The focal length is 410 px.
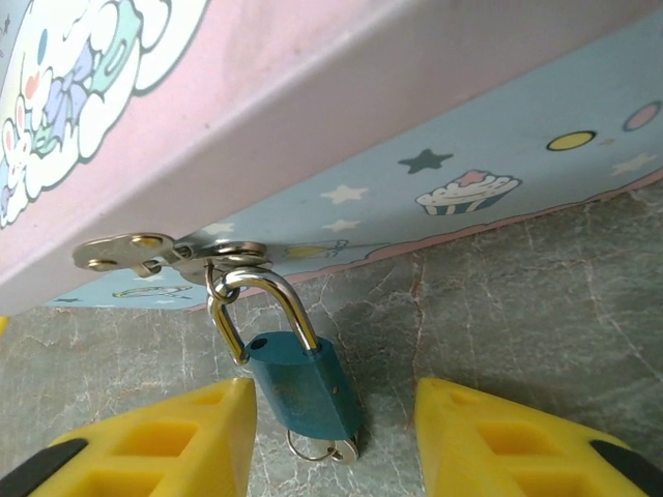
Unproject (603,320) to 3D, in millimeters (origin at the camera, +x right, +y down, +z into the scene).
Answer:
(52, 15, 78)

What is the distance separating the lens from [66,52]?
0.070 metres

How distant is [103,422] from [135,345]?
0.433 ft

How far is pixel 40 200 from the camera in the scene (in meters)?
0.067

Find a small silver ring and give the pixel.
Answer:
[311, 449]

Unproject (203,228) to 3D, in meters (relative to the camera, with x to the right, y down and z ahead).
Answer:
(-0.022, -0.003, 0.068)

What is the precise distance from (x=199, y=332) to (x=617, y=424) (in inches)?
5.38

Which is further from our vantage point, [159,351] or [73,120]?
[159,351]

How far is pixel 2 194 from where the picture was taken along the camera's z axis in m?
0.082

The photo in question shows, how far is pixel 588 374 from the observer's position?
7.8 cm

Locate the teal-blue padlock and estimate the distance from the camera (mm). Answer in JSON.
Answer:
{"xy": [306, 388], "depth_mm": 94}

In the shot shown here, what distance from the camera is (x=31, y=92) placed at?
3.17 inches

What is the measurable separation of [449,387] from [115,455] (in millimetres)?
61

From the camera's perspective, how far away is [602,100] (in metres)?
0.046

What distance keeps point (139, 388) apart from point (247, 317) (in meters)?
0.080

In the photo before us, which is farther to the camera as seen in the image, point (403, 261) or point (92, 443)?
point (403, 261)

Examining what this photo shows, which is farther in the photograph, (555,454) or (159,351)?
(159,351)

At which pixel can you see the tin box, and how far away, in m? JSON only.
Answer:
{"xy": [435, 93], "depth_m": 0.039}

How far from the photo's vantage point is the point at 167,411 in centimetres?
7.4

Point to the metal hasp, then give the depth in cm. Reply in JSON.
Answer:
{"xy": [207, 252], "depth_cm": 7.8}

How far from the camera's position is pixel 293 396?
0.097m
